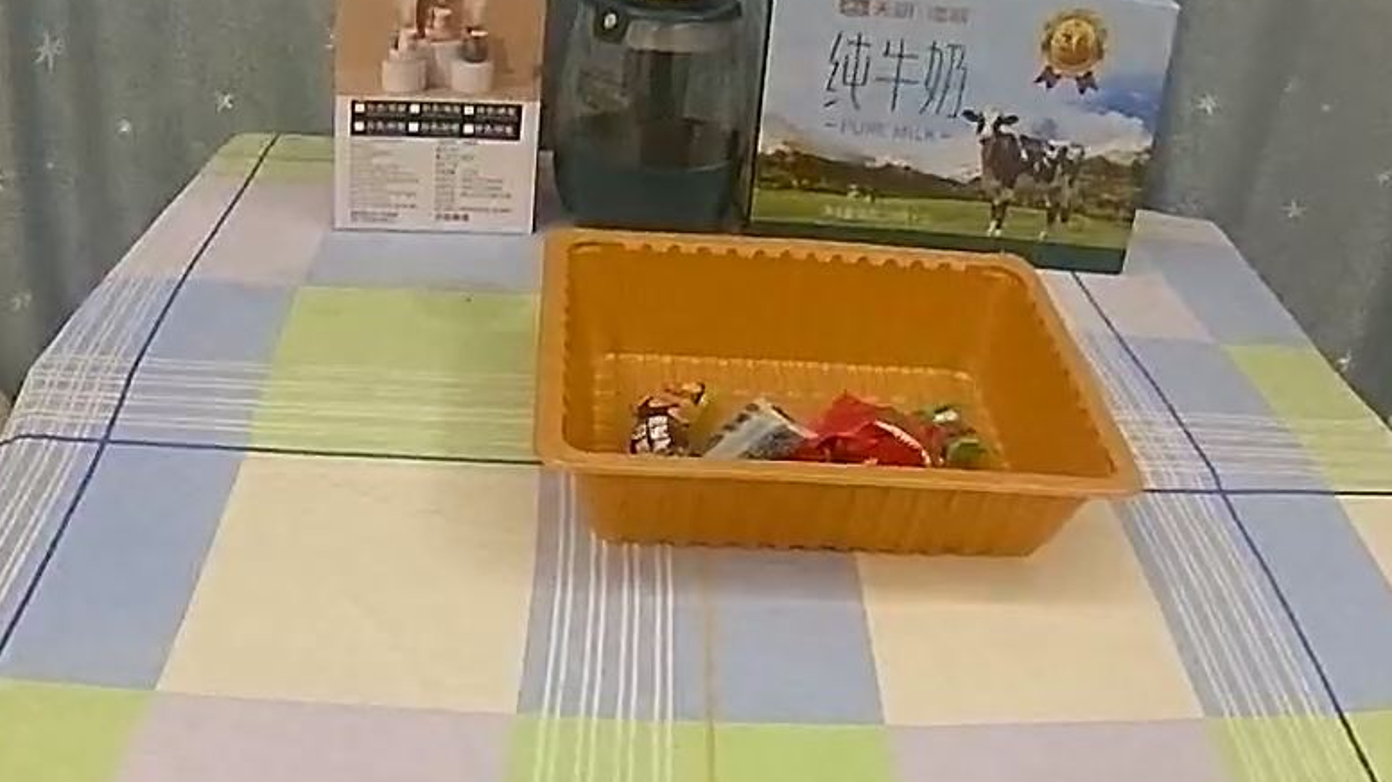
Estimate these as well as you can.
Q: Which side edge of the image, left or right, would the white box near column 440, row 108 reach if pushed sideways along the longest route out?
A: right
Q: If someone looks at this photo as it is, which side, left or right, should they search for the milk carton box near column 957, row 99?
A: right
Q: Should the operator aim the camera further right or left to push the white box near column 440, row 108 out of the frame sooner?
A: right
